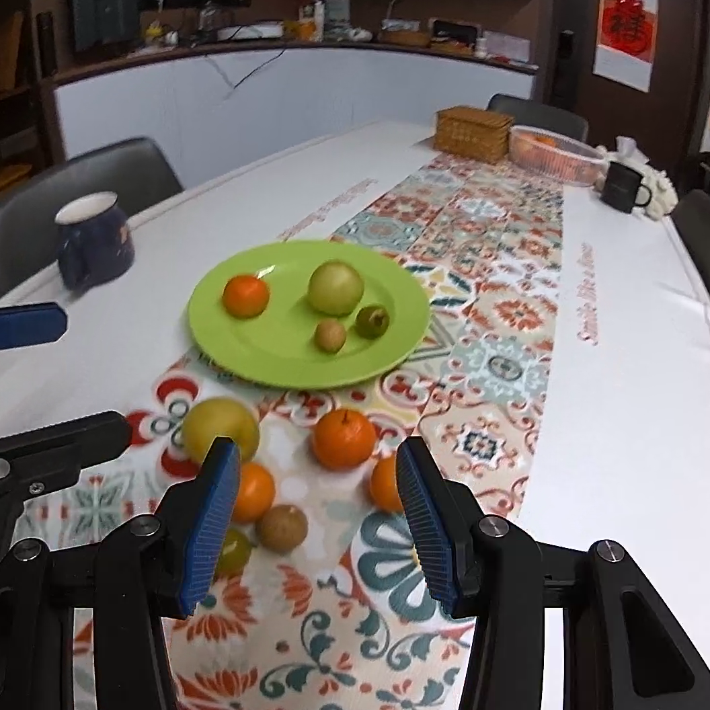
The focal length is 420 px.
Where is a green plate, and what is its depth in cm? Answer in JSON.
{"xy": [257, 353], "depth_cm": 33.2}
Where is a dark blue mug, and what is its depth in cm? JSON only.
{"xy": [92, 240], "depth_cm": 39.9}
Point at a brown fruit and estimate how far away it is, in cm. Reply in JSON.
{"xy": [283, 527], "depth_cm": 21.1}
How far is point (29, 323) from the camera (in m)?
0.144
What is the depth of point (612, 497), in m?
0.233
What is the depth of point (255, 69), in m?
1.269
